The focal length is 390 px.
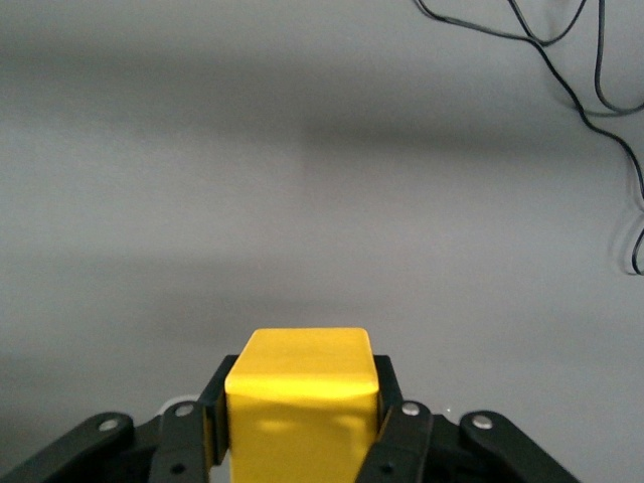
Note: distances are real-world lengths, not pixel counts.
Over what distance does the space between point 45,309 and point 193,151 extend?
0.274 meters

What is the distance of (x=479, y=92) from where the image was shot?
0.436 meters

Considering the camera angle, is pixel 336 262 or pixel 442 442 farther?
pixel 336 262

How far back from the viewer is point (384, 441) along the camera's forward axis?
3.63 inches

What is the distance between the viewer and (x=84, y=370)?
491mm

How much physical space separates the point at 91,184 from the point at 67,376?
0.248 metres

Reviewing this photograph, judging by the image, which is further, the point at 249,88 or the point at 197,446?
the point at 249,88

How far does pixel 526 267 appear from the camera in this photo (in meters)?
0.461

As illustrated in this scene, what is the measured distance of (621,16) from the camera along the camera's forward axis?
42.4 centimetres

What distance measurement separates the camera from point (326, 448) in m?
0.122

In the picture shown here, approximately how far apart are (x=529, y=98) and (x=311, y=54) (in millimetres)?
251

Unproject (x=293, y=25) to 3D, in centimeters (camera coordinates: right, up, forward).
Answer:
(-3.5, 24.2, 43.0)

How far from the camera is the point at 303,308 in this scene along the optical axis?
47.3 centimetres

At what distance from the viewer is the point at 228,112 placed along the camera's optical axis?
0.444 metres

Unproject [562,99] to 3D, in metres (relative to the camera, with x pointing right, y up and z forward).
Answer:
(0.269, 0.163, 0.436)

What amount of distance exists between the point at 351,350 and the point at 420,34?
0.404 meters

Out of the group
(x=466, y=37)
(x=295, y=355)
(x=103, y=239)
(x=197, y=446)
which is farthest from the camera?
(x=103, y=239)
